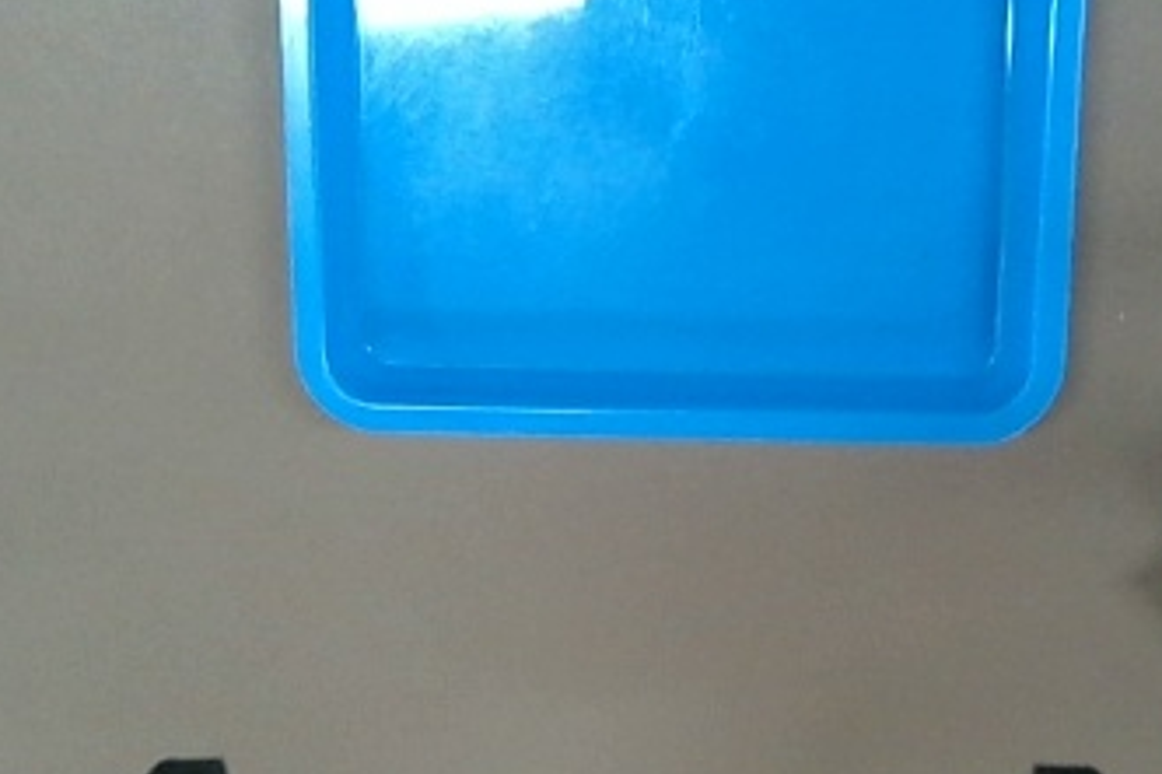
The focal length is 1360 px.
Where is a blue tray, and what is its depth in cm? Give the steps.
Pixel: (684, 99)
Endpoints: (288, 122), (1076, 122)
Size in the image = 1076 − 288 = 788 px
Actual size ≈ 33.5 cm
Depth = focal length × actual size / size in the image = 1360 × 33.5 / 788 = 57.8 cm
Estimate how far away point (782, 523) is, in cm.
63.1
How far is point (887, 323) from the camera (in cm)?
61.3
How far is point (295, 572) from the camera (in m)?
0.64
